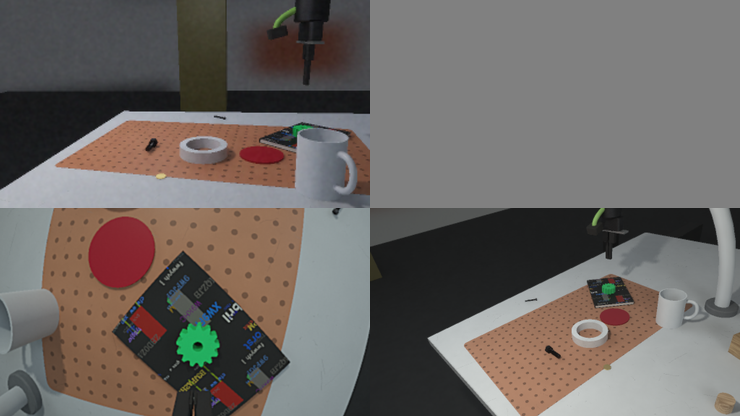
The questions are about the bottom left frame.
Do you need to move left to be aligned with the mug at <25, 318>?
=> yes
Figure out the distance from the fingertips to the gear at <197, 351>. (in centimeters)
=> 10.6 centimeters
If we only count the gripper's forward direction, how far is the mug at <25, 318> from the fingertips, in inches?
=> 2.6 inches
